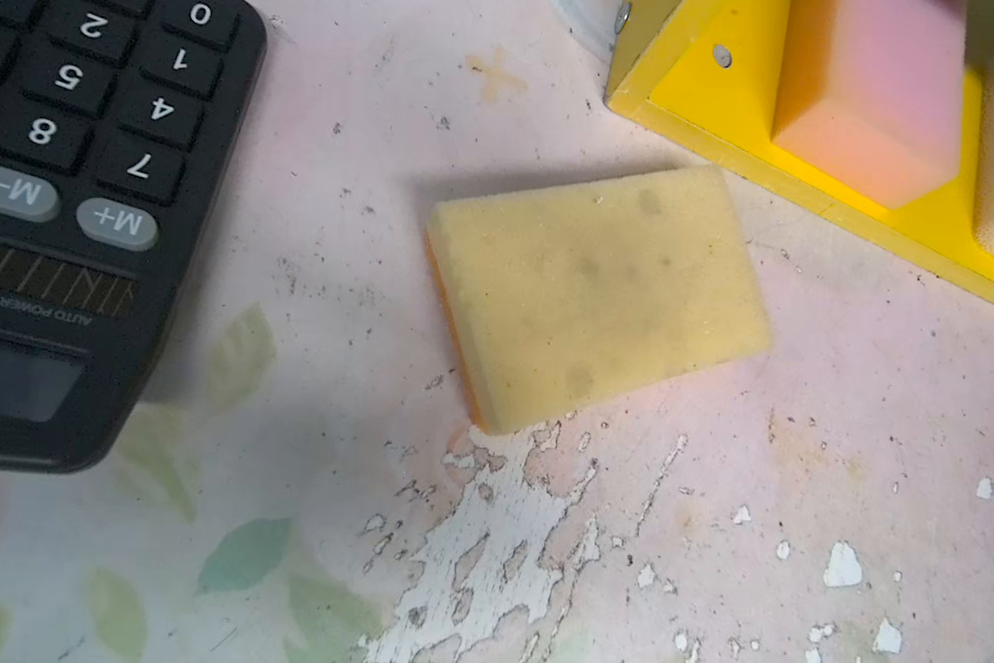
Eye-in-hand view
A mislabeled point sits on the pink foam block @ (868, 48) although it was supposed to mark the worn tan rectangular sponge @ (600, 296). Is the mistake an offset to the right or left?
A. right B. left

A

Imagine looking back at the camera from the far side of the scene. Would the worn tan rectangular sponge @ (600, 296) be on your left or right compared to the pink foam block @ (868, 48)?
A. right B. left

A

